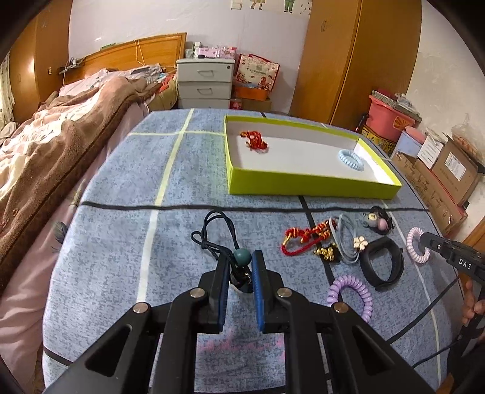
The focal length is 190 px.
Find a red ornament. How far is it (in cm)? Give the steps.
Position in the image: (254, 141)
Edges: (247, 130), (263, 151)
Size in the image = sqrt((263 - 247)^2 + (151 - 130)^2) = 26 px
Actual size ≈ 3.8 cm
Depth = focal length * actual size / size in the image = 190 * 3.8 / 26 = 27.8 cm
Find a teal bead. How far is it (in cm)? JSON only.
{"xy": [242, 257], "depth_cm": 11.7}
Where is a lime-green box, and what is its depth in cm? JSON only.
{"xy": [302, 185], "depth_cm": 19.4}
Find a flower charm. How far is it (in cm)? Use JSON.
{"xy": [359, 242], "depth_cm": 15.8}
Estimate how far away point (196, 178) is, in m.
0.207
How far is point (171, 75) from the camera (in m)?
1.095
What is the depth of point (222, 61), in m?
0.940
